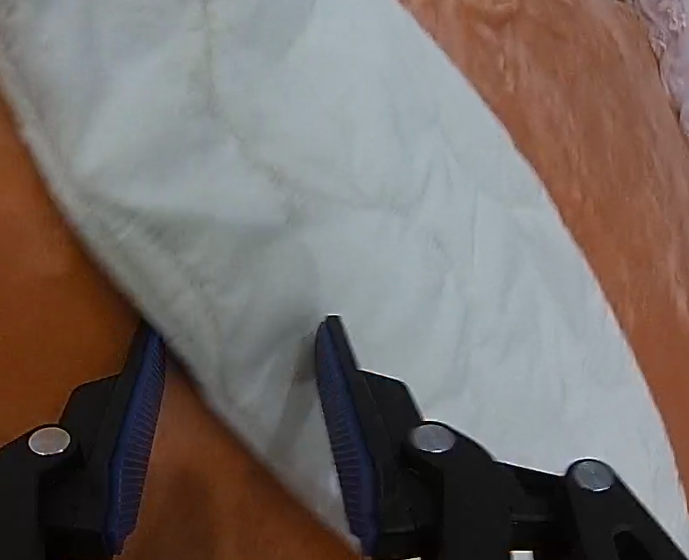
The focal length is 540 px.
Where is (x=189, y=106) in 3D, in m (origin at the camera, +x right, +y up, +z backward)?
(-0.036, 0.041, -0.121)

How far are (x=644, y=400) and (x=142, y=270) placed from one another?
0.940 ft

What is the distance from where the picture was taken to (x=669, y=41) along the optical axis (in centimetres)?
94.1

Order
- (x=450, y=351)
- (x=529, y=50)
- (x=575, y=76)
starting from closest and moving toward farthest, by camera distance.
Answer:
(x=450, y=351) → (x=529, y=50) → (x=575, y=76)

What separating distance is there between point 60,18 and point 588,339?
0.240m

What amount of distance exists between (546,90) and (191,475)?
321 millimetres

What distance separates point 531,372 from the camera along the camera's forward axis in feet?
0.656

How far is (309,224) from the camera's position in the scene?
138mm

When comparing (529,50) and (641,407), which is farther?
(529,50)

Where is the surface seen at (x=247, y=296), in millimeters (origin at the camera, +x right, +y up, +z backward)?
(-22, -4, -124)

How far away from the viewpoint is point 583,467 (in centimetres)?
7.7

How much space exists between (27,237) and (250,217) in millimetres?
51

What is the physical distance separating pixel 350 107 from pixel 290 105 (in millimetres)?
22

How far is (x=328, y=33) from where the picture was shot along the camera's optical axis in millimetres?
154

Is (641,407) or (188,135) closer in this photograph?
(188,135)

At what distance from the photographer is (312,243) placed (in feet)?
0.450

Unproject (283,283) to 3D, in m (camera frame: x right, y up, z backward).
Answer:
(-0.014, -0.001, -0.130)

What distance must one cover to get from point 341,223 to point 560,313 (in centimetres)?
12.5

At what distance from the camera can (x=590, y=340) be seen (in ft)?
0.782

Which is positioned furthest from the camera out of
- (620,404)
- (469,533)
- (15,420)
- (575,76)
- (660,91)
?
(660,91)

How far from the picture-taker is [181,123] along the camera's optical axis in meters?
0.119

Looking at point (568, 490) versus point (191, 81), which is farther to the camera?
point (191, 81)

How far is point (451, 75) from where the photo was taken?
0.197 m
